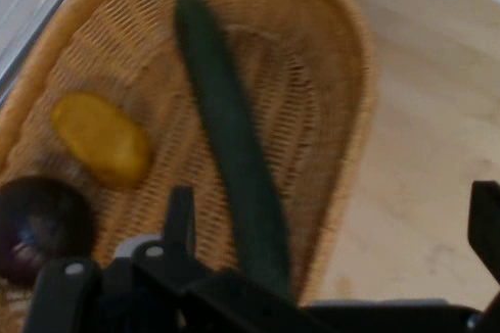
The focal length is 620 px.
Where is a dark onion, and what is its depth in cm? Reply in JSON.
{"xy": [34, 229], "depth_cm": 42.1}
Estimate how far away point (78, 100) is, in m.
0.473
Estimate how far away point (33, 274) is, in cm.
41.9
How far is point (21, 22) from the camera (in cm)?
60.5
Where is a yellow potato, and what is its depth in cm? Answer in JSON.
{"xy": [100, 138], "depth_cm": 45.5}
